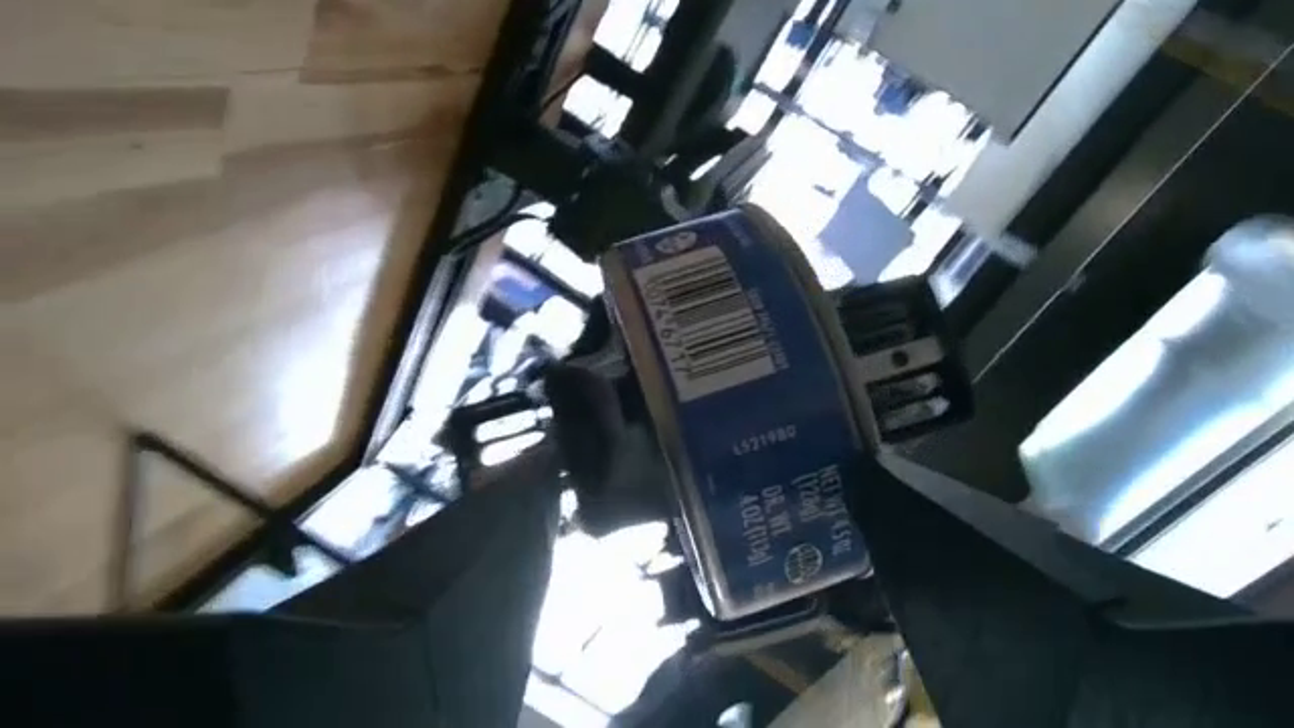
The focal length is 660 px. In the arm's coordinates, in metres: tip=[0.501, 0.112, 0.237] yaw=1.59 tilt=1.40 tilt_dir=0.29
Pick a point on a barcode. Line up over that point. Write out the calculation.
Barcode: at (698, 306)
Spot straight below the gripper: (722, 476)
Error right in the picture: about 0.022 m (measured in the arm's xy plane; from this camera angle, the point appears left of the landing spot)
Error up in the picture: about -0.002 m
Picture right, in the arm's axes = (cos(yaw), sin(yaw)) = (cos(1.59), sin(1.59)) = (-0.019, 1.000)
Picture up, in the arm's axes = (-sin(yaw), cos(yaw)) = (-1.000, -0.019)
Move = error right * picture right + error up * picture up = 0.022 * (-0.019, 1.000) + (-0.002) * (-1.000, -0.019) = (0.002, 0.022) m
Goal = tip + move = (0.501, 0.112) + (0.002, 0.022) = (0.503, 0.134) m
Distance to move = sqrt(0.002^2 + 0.022^2) = 0.022 m
Lined up before the move (within 0.02 m)? 0.022 >= 0.02, so no
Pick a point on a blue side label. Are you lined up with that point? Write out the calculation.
Blue side label: at (771, 441)
Spot straight below the gripper: (722, 476)
Error right in the picture: about 0.010 m
Error up in the picture: about 0.004 m
Picture right, in the arm's axes = (cos(yaw), sin(yaw)) = (cos(1.59), sin(1.59)) = (-0.019, 1.000)
Picture up, in the arm's axes = (-sin(yaw), cos(yaw)) = (-1.000, -0.019)
Move = error right * picture right + error up * picture up = 0.010 * (-0.019, 1.000) + 0.004 * (-1.000, -0.019) = (-0.004, 0.010) m
Goal = tip + move = (0.501, 0.112) + (-0.004, 0.010) = (0.497, 0.122) m
Distance to move = sqrt((-0.004)^2 + 0.010^2) = 0.011 m
Lined up (within 0.02 m)? 0.011 < 0.02, so yes
